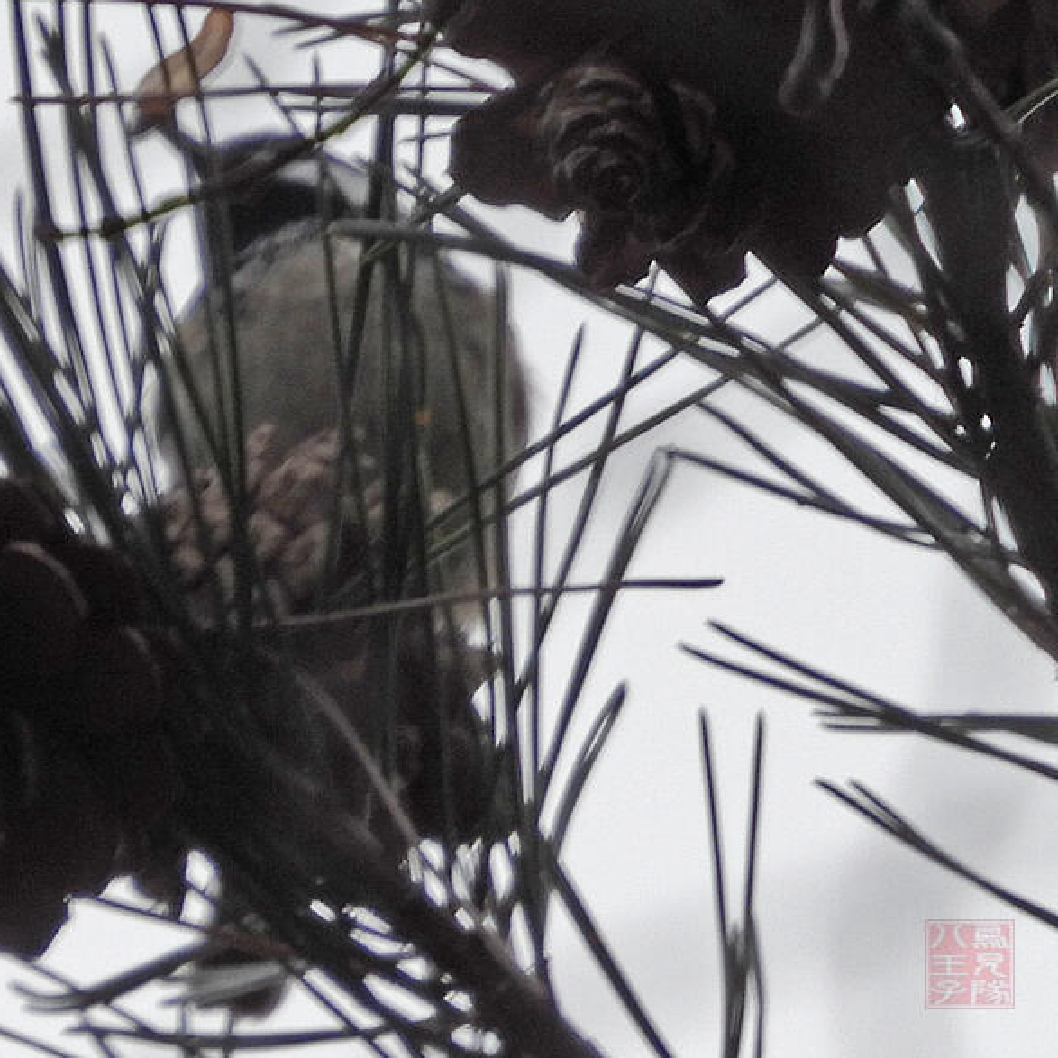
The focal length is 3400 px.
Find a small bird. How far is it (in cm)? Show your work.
Position in the image: (341, 491)
Edge pixels: (276, 995), (305, 145)
Size in the image = √((305 − 276)² + (995 − 145)²) = 850 px
Physical size ≈ 9.2 cm
Depth = focal length × physical size ÷ size in the image = 3400 × 9.2 ÷ 850 = 36.8 cm
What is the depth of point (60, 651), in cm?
33.4
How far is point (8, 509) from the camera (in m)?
0.34
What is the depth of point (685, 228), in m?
0.31
